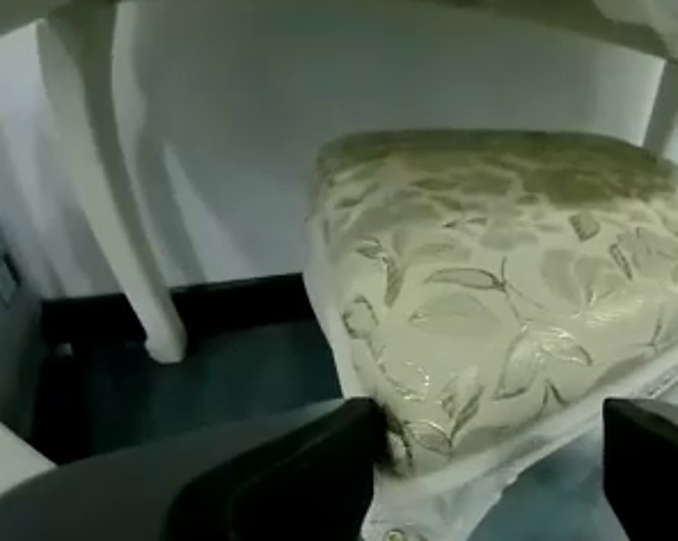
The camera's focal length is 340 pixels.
[request] The point at (669,17) to the point at (221,246), how far in centimeters? Digits only.
[reply] 62.9
[request] does the point at (292,168) exceed 82 centimetres in distance from the camera
[reply] no
[request] Q: distance between the point at (221,386) and the point at (312,10) in centimeters? Digits only.
[reply] 57.6
[request] Estimate the camera's range to the point at (221,386). Report lengths in centimeters. Digits only.
[reply] 61.3
[request] What's the range from the camera to the point at (509,21) in centimeters? Digits only.
[reply] 38.6
[request] Tell which is farther away: the point at (669,17) or the point at (312,10).
[reply] point at (312,10)
